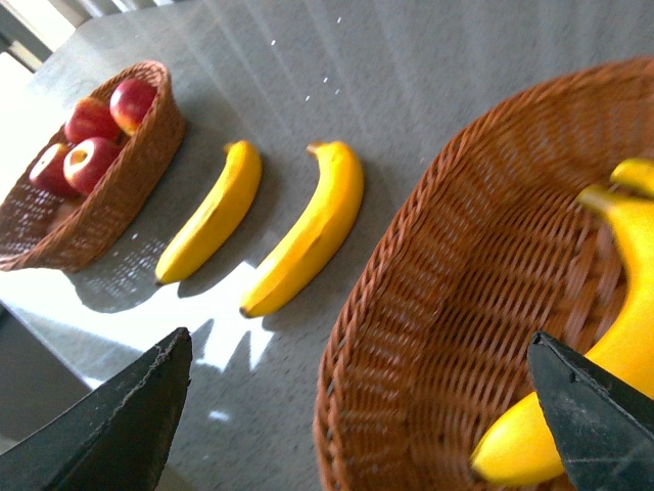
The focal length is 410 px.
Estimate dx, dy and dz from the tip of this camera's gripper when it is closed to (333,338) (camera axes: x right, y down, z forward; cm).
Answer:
(-0.4, 2.8, 13.4)

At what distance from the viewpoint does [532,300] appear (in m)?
0.247

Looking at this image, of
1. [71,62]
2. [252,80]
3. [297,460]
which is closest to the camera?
[297,460]

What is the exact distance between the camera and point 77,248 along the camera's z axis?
17.75 inches

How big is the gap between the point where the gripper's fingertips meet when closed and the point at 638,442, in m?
0.056

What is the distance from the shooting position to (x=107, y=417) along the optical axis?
67 millimetres

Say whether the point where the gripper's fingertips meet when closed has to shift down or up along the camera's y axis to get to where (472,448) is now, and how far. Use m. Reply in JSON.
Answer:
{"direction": "down", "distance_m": 0.086}

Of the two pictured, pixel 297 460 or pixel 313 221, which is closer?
pixel 297 460

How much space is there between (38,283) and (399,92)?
489 millimetres

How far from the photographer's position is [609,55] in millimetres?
342

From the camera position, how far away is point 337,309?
1.065 ft

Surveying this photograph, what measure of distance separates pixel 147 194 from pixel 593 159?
17.82 inches

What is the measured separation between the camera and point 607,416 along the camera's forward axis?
2.93 inches

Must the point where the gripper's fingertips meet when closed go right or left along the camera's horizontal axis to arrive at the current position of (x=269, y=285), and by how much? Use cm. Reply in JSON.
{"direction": "left", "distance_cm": 5.2}

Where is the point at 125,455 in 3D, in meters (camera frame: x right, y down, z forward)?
(-0.036, 0.036, 0.071)

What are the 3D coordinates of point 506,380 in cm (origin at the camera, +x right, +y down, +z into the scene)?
(10.2, 7.4, 23.1)

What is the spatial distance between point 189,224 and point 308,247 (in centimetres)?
13.6

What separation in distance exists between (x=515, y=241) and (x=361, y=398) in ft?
0.471

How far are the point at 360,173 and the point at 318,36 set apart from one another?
0.303m

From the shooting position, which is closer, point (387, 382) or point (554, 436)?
point (554, 436)

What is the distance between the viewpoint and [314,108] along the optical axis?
46.8cm

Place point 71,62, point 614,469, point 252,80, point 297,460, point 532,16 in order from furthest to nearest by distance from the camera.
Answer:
1. point 71,62
2. point 252,80
3. point 532,16
4. point 297,460
5. point 614,469

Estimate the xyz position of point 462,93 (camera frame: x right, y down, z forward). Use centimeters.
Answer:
(13.0, -15.1, 39.0)

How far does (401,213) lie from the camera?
256mm

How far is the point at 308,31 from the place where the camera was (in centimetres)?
56.4

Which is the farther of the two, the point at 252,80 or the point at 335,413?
the point at 252,80

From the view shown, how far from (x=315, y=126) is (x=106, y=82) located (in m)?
0.329
